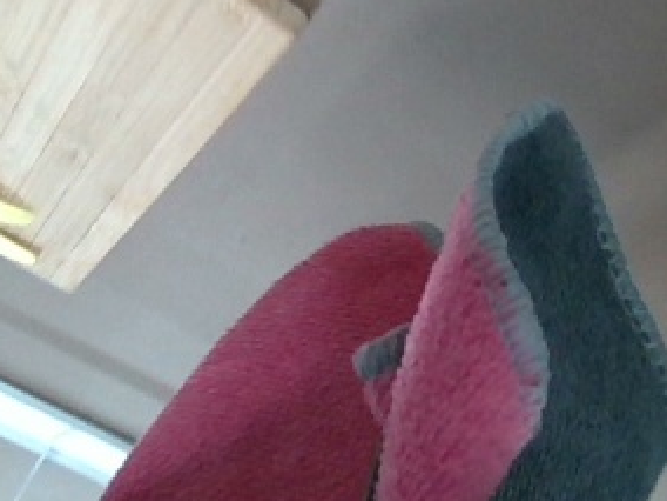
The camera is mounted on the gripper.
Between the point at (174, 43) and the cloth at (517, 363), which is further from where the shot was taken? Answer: The point at (174, 43).
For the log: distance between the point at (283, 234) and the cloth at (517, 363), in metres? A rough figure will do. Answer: 0.42 metres.
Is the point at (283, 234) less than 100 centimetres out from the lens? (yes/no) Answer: Yes.
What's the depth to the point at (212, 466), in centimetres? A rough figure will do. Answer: 20 centimetres.
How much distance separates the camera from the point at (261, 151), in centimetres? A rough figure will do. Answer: 49 centimetres.
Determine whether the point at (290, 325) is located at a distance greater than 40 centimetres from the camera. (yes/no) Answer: No.
